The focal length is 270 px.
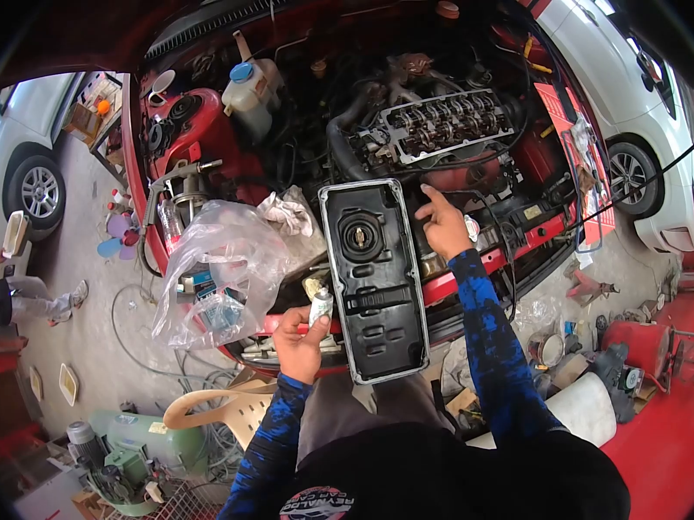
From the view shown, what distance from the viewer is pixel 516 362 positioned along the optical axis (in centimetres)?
32.3

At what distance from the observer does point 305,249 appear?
0.529m

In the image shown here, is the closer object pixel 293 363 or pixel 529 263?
pixel 293 363

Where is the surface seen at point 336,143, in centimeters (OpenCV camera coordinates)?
(-2.5, -26.9, 57.2)

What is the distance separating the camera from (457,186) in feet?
2.322

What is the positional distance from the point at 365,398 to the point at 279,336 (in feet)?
3.421

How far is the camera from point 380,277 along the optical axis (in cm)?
53.9

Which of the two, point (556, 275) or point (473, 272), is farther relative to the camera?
point (556, 275)

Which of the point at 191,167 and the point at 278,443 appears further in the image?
the point at 191,167

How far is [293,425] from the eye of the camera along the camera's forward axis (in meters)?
0.343

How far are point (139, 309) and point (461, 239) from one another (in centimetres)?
169.4

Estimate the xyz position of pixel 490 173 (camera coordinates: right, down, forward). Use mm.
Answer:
(427, -269, 691)

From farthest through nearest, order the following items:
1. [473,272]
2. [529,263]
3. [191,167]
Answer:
1. [529,263]
2. [191,167]
3. [473,272]

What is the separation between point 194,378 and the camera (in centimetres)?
119.3

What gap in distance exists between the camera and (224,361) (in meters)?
1.219

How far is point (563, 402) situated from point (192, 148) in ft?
5.892

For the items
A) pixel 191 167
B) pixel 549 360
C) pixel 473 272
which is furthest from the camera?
pixel 549 360

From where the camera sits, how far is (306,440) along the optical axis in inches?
19.99

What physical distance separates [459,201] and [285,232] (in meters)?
0.506

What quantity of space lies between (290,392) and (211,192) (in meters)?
0.482

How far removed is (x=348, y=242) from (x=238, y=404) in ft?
2.578

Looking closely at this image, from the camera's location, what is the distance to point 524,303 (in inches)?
52.76

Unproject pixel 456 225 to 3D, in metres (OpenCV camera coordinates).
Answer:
(0.176, -0.058, 0.405)
